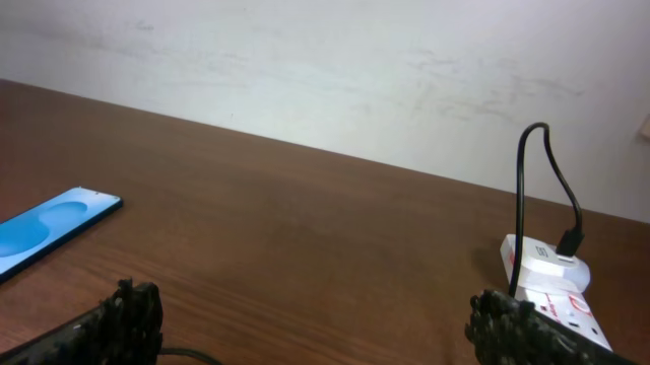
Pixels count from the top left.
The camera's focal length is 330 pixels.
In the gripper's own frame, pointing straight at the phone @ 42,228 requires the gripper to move down.
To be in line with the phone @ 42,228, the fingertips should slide 30 centimeters left.
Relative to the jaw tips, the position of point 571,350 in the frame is lower.
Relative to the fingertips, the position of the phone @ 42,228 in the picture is higher.
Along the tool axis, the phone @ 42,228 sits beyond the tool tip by 22 centimeters.
